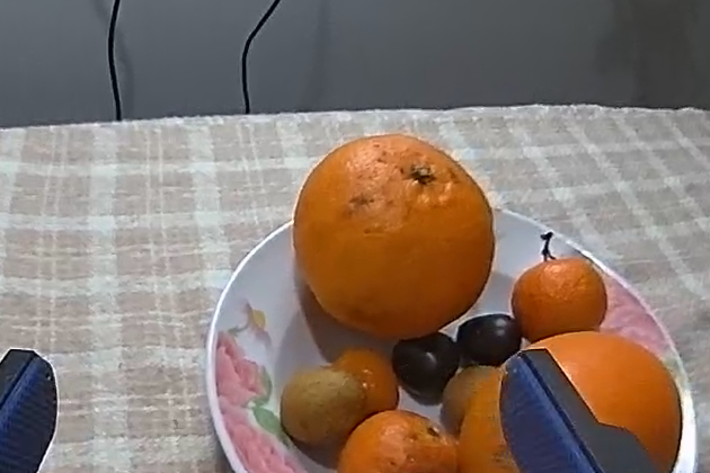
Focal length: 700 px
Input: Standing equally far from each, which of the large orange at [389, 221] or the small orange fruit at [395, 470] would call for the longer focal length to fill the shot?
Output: the small orange fruit
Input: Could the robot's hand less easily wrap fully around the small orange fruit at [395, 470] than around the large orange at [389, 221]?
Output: no
